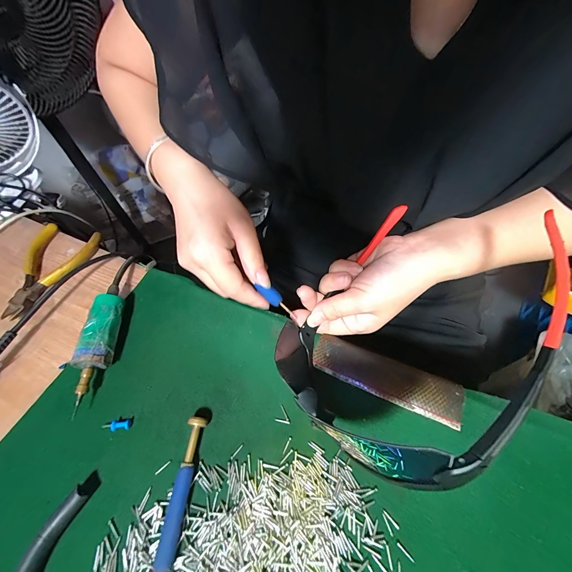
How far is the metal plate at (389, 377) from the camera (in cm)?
22.2
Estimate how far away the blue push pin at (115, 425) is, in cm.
21.5
